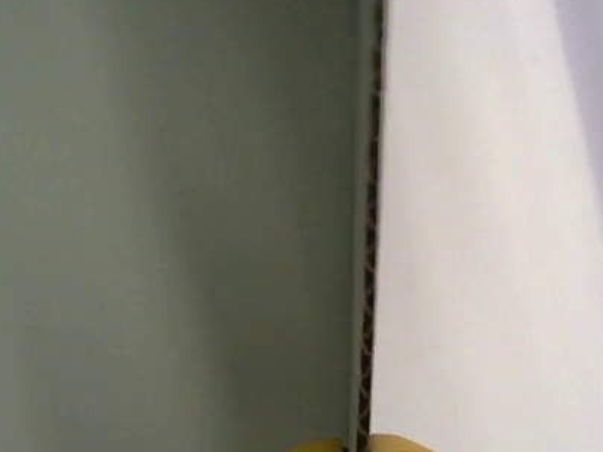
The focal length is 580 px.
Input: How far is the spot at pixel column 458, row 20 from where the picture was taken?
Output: 31.4 cm.
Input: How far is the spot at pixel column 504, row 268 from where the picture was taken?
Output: 31.4 cm.
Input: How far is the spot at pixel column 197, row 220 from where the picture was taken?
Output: 20.5 cm.
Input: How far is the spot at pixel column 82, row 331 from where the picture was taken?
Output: 18.0 cm.
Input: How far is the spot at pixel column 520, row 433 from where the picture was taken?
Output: 30.7 cm.
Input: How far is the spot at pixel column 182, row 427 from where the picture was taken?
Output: 19.3 cm.
